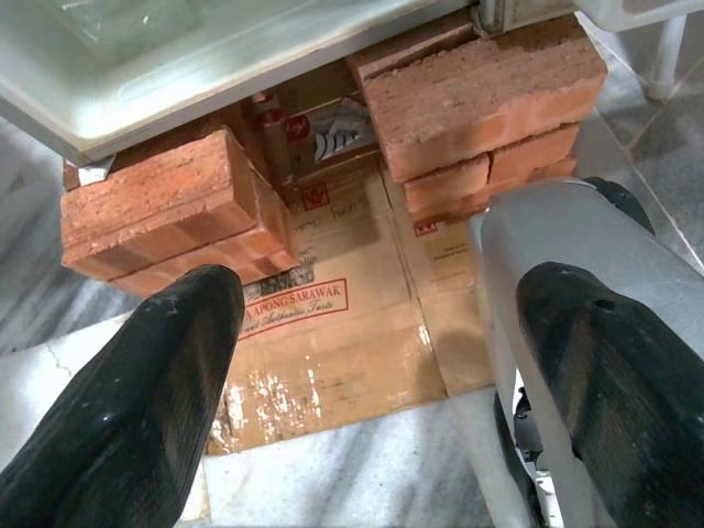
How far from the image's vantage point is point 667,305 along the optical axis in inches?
5.16

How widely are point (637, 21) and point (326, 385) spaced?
0.466 meters

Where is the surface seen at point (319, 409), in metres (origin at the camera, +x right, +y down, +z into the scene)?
(-0.044, 0.179, 0.553)

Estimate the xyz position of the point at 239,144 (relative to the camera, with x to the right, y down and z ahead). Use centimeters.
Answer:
(-13.2, -13.6, 50.7)

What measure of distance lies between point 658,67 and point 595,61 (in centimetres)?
25.7

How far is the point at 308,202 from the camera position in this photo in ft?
2.131

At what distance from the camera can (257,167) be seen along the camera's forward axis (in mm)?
561

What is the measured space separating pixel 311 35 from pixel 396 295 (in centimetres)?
31.2

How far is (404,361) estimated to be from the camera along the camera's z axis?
54.6 cm

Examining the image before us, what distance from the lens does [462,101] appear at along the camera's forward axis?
409 mm

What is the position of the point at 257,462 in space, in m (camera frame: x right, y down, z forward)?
(-0.120, 0.244, 0.552)

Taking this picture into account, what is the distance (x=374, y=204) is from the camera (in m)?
0.624

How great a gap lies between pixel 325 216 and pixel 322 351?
19.0cm

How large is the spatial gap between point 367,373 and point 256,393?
14.9cm

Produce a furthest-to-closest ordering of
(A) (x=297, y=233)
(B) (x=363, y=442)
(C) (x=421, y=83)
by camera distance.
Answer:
(A) (x=297, y=233) → (B) (x=363, y=442) → (C) (x=421, y=83)

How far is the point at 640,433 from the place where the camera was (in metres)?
0.062

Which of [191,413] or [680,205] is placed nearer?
[191,413]

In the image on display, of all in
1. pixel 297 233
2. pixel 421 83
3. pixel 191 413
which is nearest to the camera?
pixel 191 413

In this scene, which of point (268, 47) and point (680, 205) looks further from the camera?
point (680, 205)

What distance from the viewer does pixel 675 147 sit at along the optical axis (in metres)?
0.560

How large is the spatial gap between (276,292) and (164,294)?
1.790 feet

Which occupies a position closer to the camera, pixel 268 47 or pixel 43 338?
pixel 268 47

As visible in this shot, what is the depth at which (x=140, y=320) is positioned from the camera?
2.72 inches
